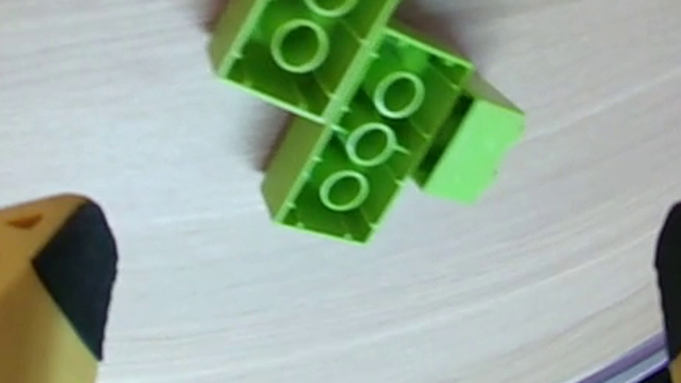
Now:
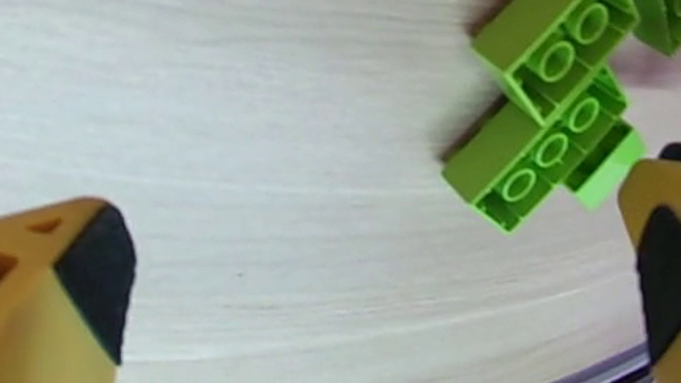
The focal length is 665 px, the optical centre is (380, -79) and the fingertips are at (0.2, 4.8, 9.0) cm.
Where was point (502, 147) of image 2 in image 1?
[297, 152]
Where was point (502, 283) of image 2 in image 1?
[462, 279]
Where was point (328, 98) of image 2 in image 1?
[84, 132]
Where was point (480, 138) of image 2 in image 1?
[288, 141]
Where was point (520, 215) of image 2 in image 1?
[371, 222]
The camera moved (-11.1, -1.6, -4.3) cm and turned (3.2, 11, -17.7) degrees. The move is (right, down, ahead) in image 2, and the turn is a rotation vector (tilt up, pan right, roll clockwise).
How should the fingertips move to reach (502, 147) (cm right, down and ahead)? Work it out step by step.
Same point in image 1: (297, 152)
Lens distortion: small
Without the rotation = (297, 152) rotated by (-3.2, -11, 17.7) degrees = (82, 148)
Shift in x = 82 - 502 = -420 px
Pixels from centre = 82 - 380 = -298 px
Depth = (focal length * move right - pixels from centre * move ahead) / shift = (665 * (-11.1) - (-298) * (-4.3)) / (-420) = (-7381.5 - 1281.4) / (-420) = -8662.9 / (-420) = 20.6 cm
Right of the camera ~ 4.0 cm
Down from the camera ~ 7.4 cm
From the fingertips = (right, down, depth) - fingertips = (4.0, 7.4, 20.6) - (0.2, 4.8, 9.0) = (3.8, 2.6, 11.6) cm
Is that point where the fingertips would close? no
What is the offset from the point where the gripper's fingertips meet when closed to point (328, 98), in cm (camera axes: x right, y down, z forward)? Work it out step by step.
Same point in image 1: (84, 132)
Lens distortion: too large to triangulate
Estimated depth ~ 18.2 cm
Right of the camera ~ -1.5 cm
Down from the camera ~ 5.0 cm
From the fingertips = (right, down, depth) - fingertips = (-1.5, 5.0, 18.2) - (0.2, 4.8, 9.0) = (-1.7, 0.2, 9.2) cm
Is that point where the fingertips would close? no
